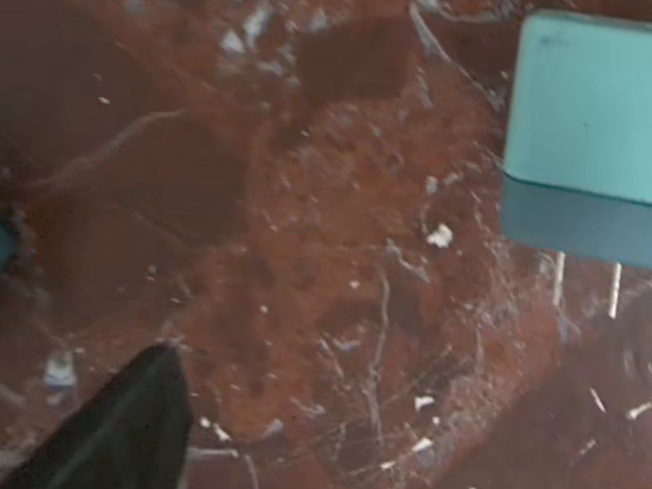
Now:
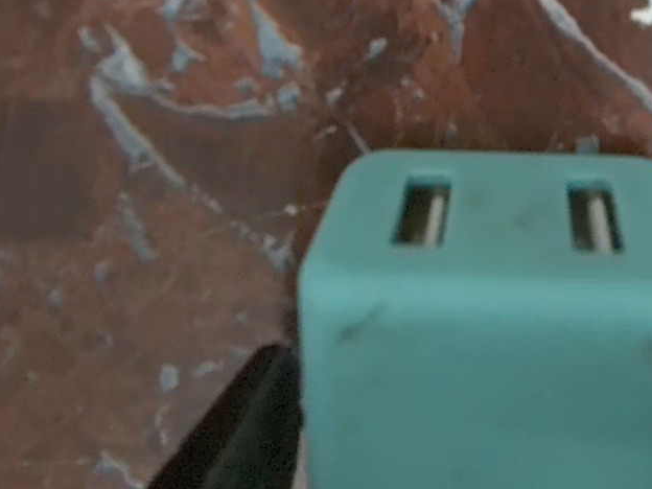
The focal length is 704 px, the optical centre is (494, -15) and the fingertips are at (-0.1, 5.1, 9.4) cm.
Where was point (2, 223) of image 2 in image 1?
[355, 88]
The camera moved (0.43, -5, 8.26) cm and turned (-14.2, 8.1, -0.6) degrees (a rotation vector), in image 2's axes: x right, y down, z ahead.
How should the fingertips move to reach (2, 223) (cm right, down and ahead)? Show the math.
Match in image 1: (355, 88)
Lens distortion: small
Corrected for the turn = (355, 88) rotated by (14.2, -8.1, 0.6) degrees = (248, -89)
Shift in y = -89 - 223 = -312 px
Pixels from centre = -89 - (-15) = -74 px
Depth = (focal length · move down - pixels from centre · move ahead) / shift = (704 · (-5) - (-74) · 8.26) / (-312) = (-3520 - (-611.24)) / (-312) = -2908.76 / (-312) = 9.3 cm
Right of the camera ≈ -6.5 cm
Down from the camera ≈ 3.0 cm
Offset = (right, down, depth) - fingertips = (-6.5, 3.0, 9.3) - (-0.1, 5.1, 9.4) = (-6.4, -2.1, -0.1) cm
Is that point where the fingertips would close? no
